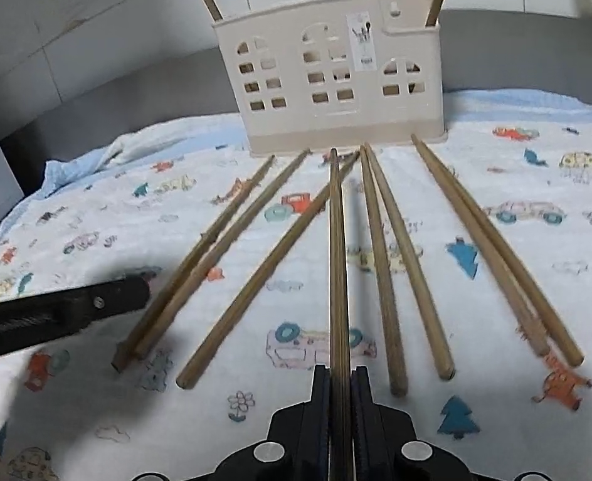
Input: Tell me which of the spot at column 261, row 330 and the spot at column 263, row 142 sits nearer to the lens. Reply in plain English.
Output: Going with the spot at column 261, row 330.
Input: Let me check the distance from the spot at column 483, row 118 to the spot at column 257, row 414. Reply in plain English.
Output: Somewhere around 356 mm.
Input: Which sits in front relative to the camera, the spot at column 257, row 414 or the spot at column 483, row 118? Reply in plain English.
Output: The spot at column 257, row 414 is closer to the camera.
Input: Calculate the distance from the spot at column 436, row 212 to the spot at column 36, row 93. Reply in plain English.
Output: They're about 626 mm apart.
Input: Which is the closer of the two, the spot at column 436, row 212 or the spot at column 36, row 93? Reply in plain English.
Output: The spot at column 436, row 212, I think.
